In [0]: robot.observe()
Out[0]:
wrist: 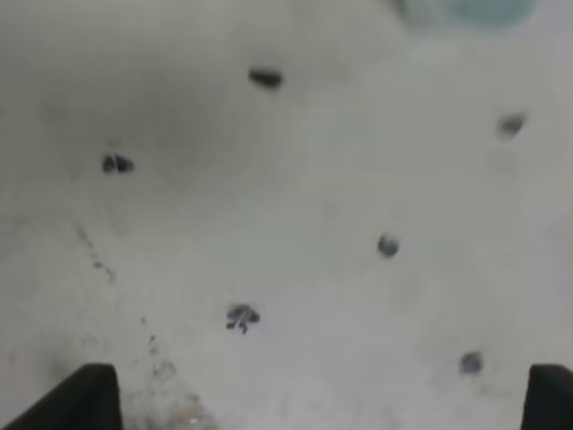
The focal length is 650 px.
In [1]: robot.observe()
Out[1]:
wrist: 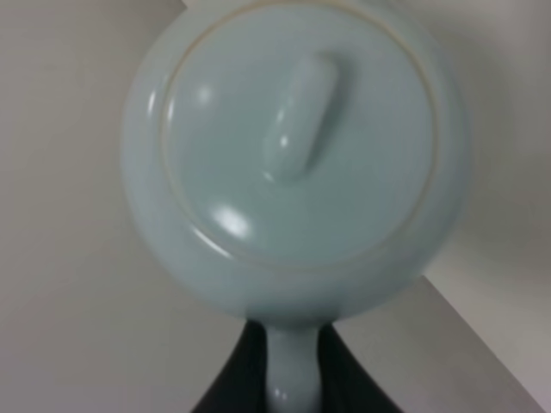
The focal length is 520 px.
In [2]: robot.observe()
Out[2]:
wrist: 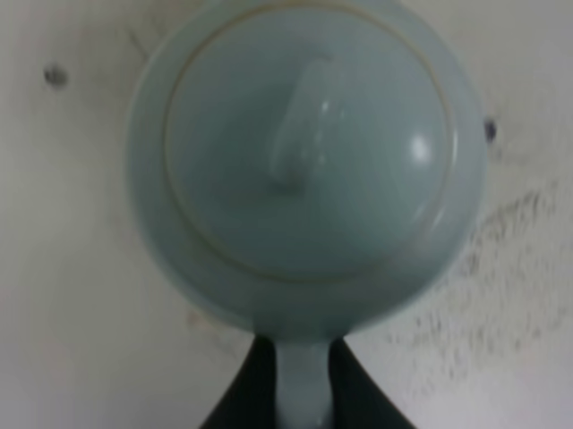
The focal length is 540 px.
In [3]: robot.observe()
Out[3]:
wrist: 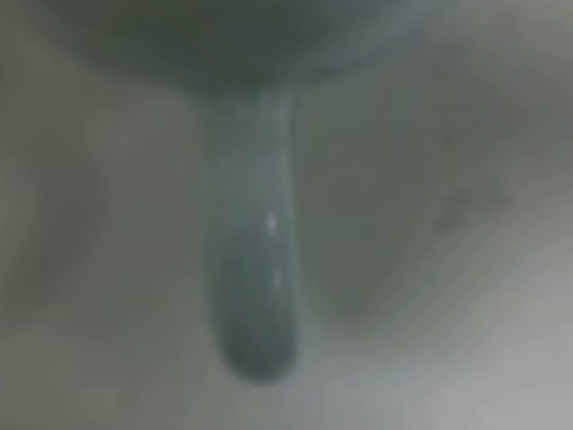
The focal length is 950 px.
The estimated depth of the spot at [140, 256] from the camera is 6.4in.
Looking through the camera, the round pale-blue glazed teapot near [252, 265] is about 6.4in away.
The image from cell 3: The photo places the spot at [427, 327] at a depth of 6.4in.
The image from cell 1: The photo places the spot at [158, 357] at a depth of 11.6in.
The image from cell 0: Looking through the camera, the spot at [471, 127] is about 12.4in away.
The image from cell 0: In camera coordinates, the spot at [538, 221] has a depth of 12.6in.
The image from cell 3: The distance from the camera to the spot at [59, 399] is 6.6in.
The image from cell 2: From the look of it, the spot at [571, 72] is 9.0in from the camera.
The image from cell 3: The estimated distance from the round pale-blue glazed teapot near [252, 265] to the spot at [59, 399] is 1.7in.
